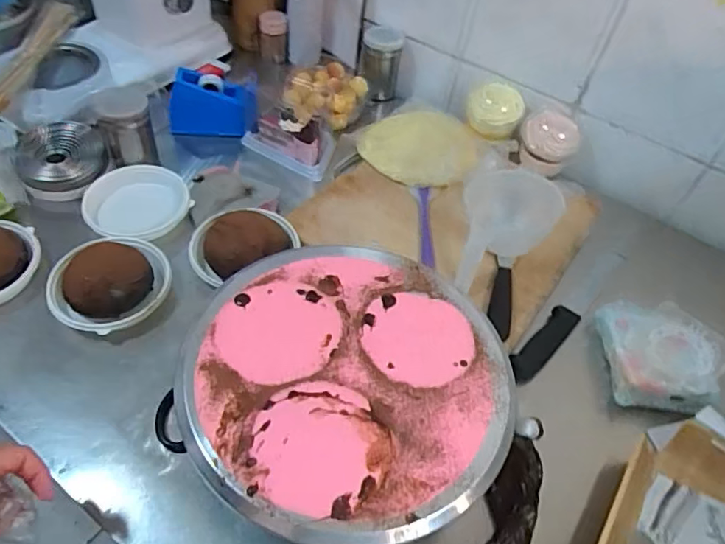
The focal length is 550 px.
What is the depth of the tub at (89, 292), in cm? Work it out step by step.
Opposite edges: (45, 287), (171, 287)
True size: about 15.0 cm
Apparent size = 171 - 45 = 126 px
Distance = focal length * true size / apparent size = 550 * 15.0 / 126 = 65.5 cm
